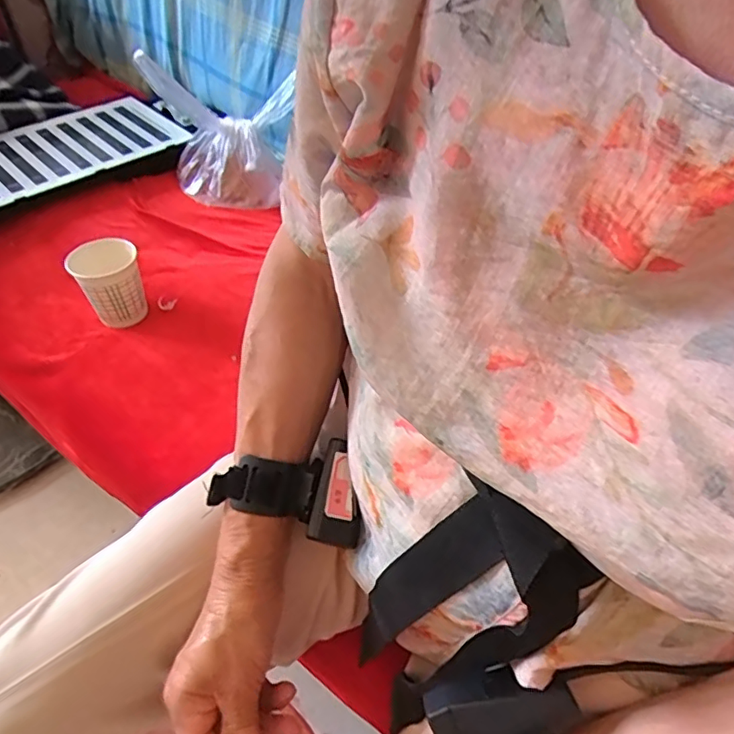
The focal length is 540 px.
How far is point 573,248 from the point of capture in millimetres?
176

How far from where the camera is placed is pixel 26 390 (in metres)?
0.593

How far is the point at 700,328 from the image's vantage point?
173mm

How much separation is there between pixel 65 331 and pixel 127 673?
399 millimetres

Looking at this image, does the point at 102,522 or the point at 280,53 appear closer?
the point at 280,53

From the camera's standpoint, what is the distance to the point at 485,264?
0.676 ft

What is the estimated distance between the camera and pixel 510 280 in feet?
0.668

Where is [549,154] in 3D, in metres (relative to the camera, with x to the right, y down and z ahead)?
(0.058, -0.067, 0.171)

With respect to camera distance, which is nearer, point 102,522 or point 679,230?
point 679,230

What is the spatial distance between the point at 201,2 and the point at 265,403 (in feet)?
2.454

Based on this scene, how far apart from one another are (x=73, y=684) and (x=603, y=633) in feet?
1.002

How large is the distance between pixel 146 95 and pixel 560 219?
1028 mm

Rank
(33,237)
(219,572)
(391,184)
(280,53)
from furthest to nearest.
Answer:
1. (280,53)
2. (33,237)
3. (219,572)
4. (391,184)

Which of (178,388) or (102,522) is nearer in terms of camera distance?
(178,388)

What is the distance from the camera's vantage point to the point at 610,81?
6.23 inches

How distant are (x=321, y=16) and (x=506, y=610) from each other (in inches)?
10.51

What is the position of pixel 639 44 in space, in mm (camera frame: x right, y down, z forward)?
(73, -86, 144)

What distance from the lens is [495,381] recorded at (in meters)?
0.215

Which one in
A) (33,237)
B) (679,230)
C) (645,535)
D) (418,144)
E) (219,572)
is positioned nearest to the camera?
(679,230)

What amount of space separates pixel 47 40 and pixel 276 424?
100.1cm

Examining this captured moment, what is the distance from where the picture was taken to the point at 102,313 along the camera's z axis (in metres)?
0.599

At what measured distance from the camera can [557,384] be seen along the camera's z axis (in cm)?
20.6

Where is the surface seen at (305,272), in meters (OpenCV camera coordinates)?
(-0.039, -0.060, 0.342)
